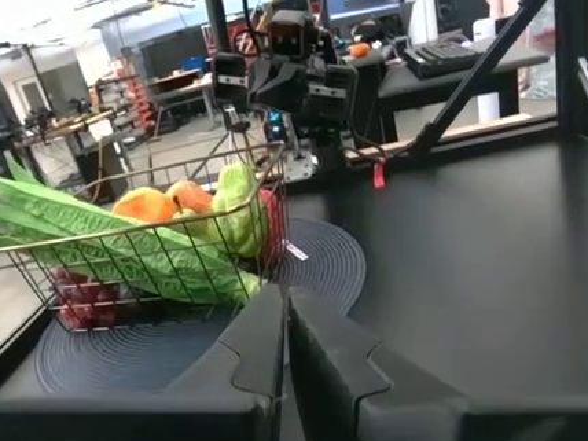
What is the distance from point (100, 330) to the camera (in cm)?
41.2

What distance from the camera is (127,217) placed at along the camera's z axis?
1.326ft

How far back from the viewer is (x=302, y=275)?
0.410 m

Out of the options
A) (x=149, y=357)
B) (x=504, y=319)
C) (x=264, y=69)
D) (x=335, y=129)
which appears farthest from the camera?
(x=335, y=129)

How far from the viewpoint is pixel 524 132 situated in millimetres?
549

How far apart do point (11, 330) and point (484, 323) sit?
45.5 cm

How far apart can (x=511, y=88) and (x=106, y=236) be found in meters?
0.616

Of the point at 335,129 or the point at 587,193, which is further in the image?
the point at 335,129

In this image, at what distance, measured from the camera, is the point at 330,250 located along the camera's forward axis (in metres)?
0.435

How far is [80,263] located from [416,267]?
0.303 m

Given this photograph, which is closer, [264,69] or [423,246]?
[423,246]

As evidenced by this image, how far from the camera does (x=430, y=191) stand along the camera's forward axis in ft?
1.613

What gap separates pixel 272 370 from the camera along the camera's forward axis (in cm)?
6.4

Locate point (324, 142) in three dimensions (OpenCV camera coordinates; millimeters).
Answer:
(40, -106, 613)

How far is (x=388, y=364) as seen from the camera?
0.223 feet

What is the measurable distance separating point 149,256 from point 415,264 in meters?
0.234

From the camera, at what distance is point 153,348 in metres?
0.371

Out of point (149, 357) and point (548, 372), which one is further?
point (149, 357)

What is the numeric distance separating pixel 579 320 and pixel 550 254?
0.240 ft

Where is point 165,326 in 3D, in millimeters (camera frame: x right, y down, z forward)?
(-118, 97, 396)

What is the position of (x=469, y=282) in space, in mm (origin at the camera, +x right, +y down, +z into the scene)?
(130, 47, 348)

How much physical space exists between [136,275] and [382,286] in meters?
0.220

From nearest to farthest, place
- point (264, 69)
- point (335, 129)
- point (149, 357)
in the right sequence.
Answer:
point (149, 357) → point (264, 69) → point (335, 129)
